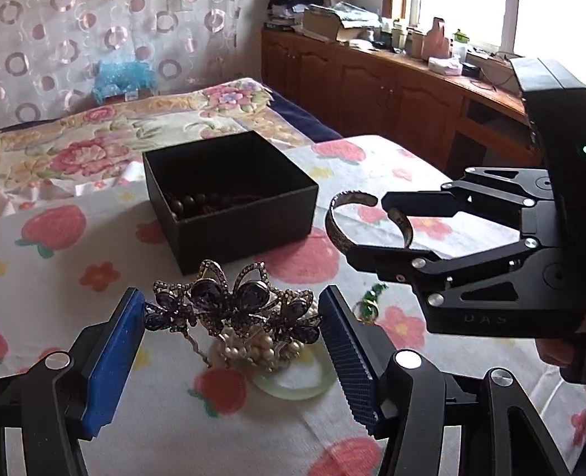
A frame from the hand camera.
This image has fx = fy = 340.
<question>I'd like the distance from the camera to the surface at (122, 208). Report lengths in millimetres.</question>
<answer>328 mm</answer>
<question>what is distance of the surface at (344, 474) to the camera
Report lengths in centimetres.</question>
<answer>16.9 cm</answer>
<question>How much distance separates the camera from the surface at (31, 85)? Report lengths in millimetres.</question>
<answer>1385 mm</answer>
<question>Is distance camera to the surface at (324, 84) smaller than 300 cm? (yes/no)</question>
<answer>yes</answer>
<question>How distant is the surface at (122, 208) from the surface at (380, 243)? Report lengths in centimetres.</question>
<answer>26.7 cm</answer>
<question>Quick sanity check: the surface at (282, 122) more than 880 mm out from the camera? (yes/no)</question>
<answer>yes</answer>
